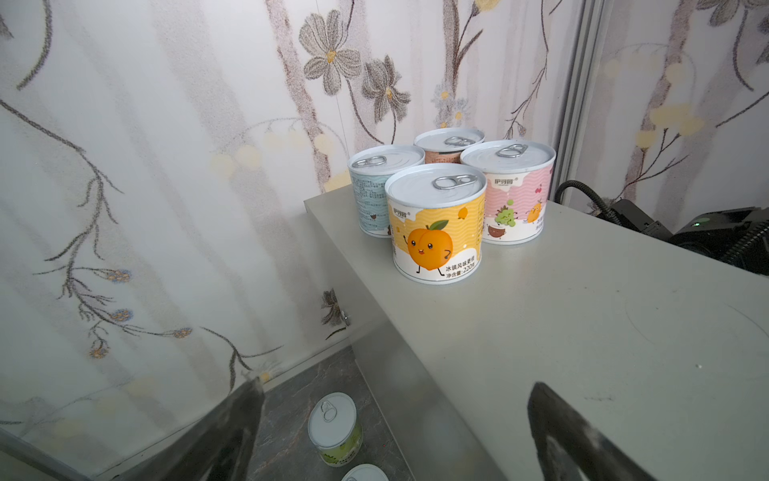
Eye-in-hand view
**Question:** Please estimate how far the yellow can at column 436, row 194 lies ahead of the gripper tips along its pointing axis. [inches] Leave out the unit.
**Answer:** 4.7

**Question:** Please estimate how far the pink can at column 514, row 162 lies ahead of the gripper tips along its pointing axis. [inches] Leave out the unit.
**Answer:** 6.1

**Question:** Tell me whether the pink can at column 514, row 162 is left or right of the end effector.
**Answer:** right

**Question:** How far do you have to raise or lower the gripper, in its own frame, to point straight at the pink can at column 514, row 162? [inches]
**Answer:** up by 1.6

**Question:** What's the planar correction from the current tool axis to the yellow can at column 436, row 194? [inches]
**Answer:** right by 1.3 / up by 1.1

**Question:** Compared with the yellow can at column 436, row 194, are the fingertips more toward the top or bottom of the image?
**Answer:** bottom

